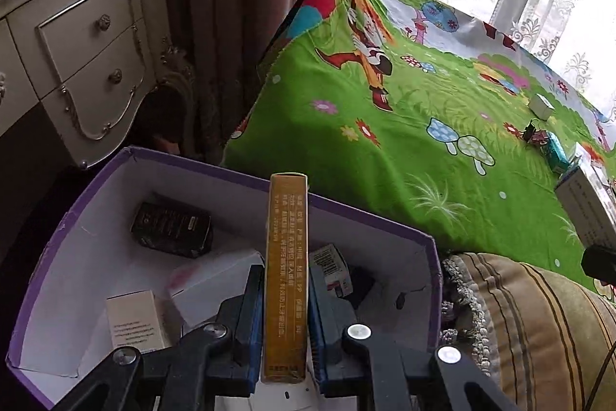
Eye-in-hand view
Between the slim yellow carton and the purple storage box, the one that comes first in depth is the slim yellow carton.
